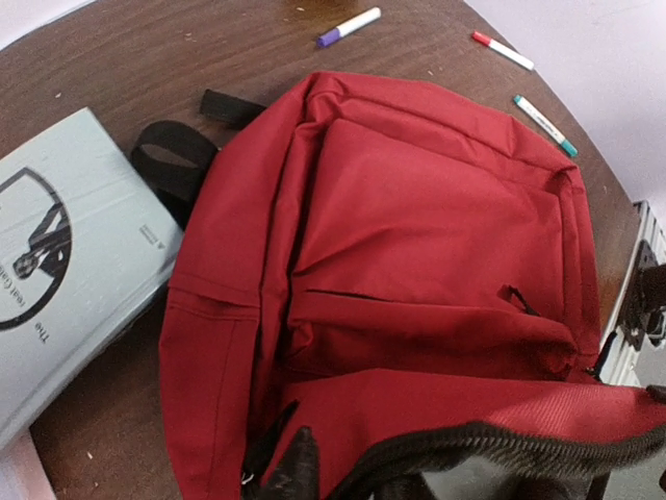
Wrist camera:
distance between point (451, 321) and point (295, 347) (cm): 10
point (267, 138) camera range (cm): 23
point-to-point distance point (220, 310)–point (279, 49) (cm): 27
point (279, 49) depth from viewpoint (cm): 31
depth offset point (351, 167) relative to point (220, 310) (cm): 4
deeper object, point (295, 347) vs point (533, 208): point (533, 208)
